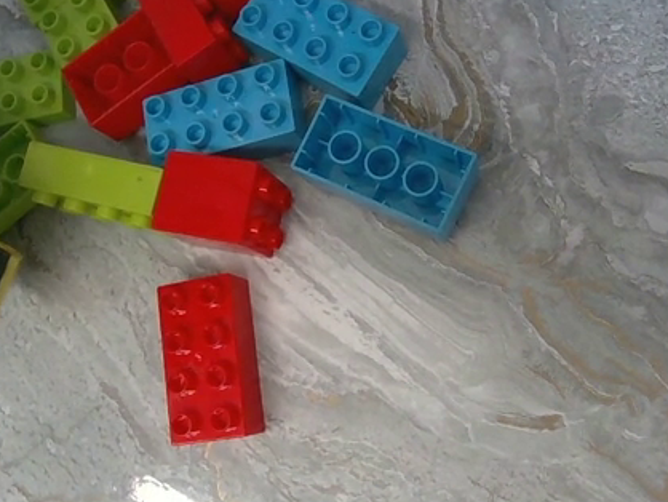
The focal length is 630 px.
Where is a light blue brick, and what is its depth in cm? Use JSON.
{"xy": [245, 112], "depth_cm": 25.0}
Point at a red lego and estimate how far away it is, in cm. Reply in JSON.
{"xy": [210, 352], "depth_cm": 24.2}
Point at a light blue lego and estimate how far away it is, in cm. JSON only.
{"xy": [347, 50], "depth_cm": 24.4}
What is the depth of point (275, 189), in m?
0.24
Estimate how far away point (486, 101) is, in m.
0.25
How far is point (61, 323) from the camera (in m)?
0.28
